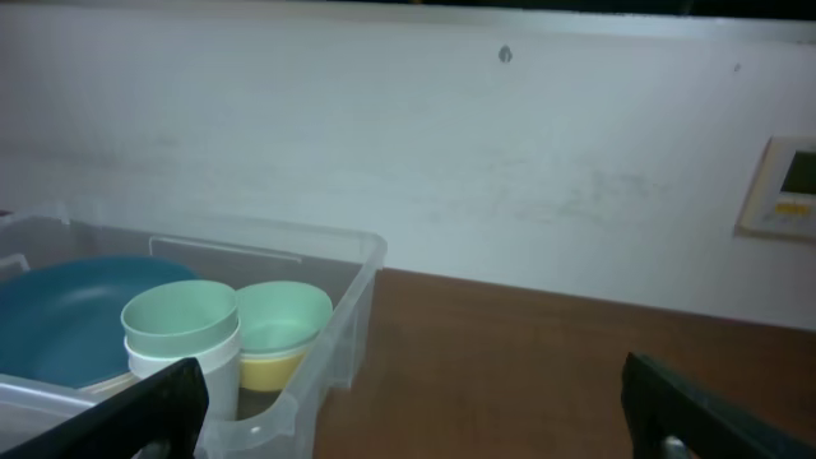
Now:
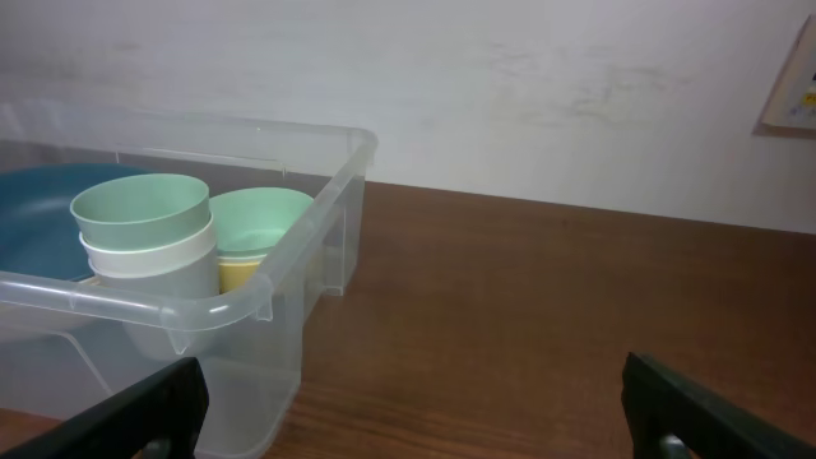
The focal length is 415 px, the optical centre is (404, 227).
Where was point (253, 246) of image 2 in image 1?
[270, 341]
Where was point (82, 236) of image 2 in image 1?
[126, 341]
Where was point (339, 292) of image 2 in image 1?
[347, 384]
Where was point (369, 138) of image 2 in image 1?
[380, 242]
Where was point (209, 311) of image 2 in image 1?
[244, 432]
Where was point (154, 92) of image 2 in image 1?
[185, 179]
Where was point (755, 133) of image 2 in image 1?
[735, 235]
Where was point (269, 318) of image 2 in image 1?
[291, 432]
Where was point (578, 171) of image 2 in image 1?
[573, 263]
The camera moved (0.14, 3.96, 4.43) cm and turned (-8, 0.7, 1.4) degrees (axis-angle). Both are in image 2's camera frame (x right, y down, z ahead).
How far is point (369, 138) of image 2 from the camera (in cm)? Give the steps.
Match in image 1: (380, 242)
Lens distortion: small
Corrected for the turn = (380, 242) rotated by (8, -0.7, -1.4) degrees = (374, 185)
Parallax in y = 185 - 138 = 47 px
Pixels from centre = 185 - 227 = -42 px
Depth = (focal length × move down - pixels from centre × move ahead) / parallax = (415 × 3.96 - (-42) × 4.43) / 47 = (1643.4 - (-186.06)) / 47 = 1829.46 / 47 = 38.9 cm
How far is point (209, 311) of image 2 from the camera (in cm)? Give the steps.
Match in image 1: (244, 432)
Lens distortion: small
Corrected for the turn = (244, 432) rotated by (8, -0.7, -1.4) degrees = (252, 369)
Parallax in y = 369 - 311 = 58 px
Pixels from centre = 369 - 227 = 142 px
Depth = (focal length × move down - pixels from centre × move ahead) / parallax = (415 × 3.96 - 142 × 4.43) / 58 = (1643.4 - 629.06) / 58 = 1014.34 / 58 = 17.5 cm
